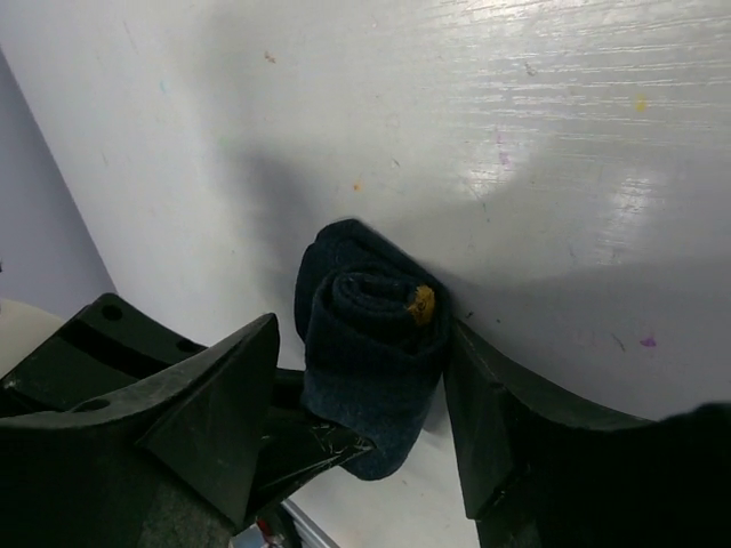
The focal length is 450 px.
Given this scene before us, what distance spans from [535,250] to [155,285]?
400mm

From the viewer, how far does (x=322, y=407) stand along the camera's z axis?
0.16 meters

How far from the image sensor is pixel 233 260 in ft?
0.85

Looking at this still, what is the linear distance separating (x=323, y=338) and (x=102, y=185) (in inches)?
14.63

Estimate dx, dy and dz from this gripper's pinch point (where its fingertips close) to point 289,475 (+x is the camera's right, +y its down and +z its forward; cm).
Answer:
(-2.7, 6.0, 2.3)

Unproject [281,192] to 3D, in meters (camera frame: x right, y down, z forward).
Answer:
(-0.039, -0.033, 0.189)

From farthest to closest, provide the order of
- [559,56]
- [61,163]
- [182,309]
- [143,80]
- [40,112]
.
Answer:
[61,163], [40,112], [182,309], [143,80], [559,56]

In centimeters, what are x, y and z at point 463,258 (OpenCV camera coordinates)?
(2.6, -0.4, 13.3)

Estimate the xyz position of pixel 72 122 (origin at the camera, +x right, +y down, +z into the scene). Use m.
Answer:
(-0.269, -0.133, 0.395)

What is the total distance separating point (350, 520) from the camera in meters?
0.31

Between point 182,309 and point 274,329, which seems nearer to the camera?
point 274,329

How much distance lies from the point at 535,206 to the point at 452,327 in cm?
4.2

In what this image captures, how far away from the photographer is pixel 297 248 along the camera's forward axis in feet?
0.66

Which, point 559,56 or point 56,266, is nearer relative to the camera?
point 559,56

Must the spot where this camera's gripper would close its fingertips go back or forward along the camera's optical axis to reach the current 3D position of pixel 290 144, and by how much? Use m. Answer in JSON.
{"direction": "forward", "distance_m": 0.021}

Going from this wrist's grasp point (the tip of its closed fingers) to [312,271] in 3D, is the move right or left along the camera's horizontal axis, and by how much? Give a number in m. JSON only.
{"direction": "left", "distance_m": 0.019}

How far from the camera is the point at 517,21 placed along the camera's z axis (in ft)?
0.31

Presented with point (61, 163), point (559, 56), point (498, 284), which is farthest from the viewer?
point (61, 163)

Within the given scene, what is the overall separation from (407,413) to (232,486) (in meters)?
0.06

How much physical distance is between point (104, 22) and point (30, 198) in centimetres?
40.3

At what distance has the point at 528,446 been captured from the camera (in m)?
0.06

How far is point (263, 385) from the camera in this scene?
0.13 metres

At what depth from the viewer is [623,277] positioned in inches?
3.96

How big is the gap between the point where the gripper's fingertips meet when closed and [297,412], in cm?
4.5

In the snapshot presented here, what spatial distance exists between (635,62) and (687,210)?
0.03 meters

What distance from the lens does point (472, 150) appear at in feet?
0.38
